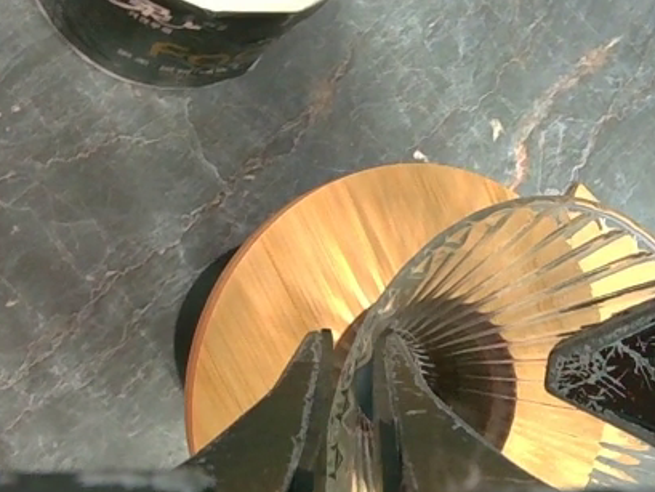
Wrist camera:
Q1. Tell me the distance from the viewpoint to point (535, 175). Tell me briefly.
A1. I'd say 14.3in.

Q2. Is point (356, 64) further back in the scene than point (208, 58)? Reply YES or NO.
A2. YES

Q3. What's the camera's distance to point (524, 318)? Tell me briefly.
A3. 7.1in, roughly.

